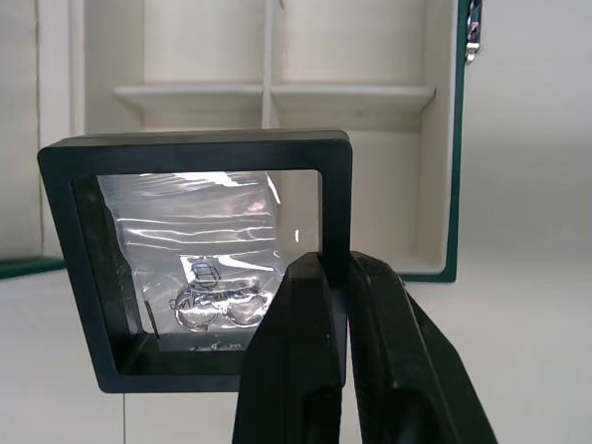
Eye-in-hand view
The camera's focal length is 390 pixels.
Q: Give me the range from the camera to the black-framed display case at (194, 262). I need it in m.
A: 0.109 m
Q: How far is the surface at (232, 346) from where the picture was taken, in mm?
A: 116 mm
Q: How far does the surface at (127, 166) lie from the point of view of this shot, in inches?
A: 3.5 in
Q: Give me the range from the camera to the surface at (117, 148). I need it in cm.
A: 8.7 cm
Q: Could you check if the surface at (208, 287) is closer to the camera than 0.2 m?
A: yes
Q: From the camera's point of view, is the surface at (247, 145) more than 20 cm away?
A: no
